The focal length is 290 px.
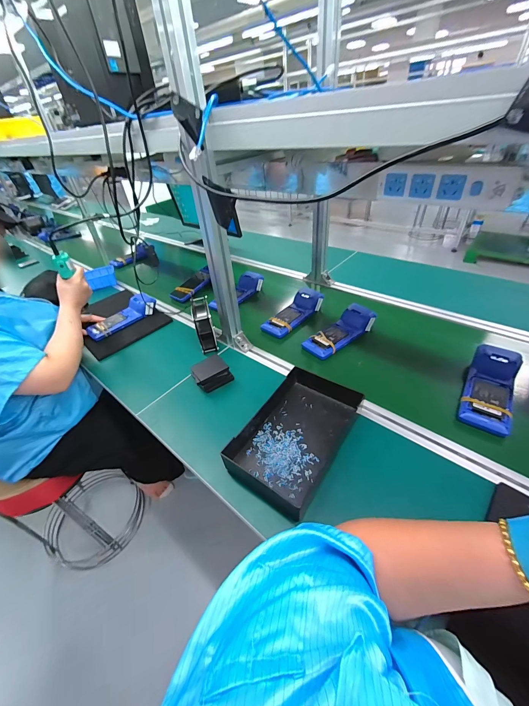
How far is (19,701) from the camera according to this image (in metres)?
0.843

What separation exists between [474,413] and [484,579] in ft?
1.284

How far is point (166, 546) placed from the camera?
1.154 m

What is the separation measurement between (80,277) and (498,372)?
1.041 metres

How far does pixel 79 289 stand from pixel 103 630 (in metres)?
1.149

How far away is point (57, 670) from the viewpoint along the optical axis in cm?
89.9

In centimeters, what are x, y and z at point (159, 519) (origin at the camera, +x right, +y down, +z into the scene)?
(-44.0, 69.1, 119.5)

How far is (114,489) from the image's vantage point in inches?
52.25

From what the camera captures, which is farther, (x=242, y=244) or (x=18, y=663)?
(x=242, y=244)

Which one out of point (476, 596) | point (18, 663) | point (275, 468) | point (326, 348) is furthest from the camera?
point (18, 663)

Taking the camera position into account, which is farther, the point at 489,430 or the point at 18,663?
the point at 18,663

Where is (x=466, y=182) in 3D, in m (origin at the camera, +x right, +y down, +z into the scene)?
(0.295, -0.251, 0.425)

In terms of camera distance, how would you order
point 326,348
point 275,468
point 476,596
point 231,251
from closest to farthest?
point 476,596 → point 275,468 → point 326,348 → point 231,251

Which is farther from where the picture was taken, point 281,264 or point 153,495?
point 281,264

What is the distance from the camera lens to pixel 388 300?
0.930 m

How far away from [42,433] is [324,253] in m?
0.976

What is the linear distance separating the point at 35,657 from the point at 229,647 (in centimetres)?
126.2

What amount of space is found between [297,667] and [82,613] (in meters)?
1.265

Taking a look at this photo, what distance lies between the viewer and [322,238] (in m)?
0.946

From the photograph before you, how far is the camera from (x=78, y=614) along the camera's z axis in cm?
99.0

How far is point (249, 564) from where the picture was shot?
0.945 feet

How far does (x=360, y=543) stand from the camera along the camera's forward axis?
31.7 cm

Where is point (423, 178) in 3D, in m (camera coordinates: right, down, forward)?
(0.248, -0.275, 0.452)
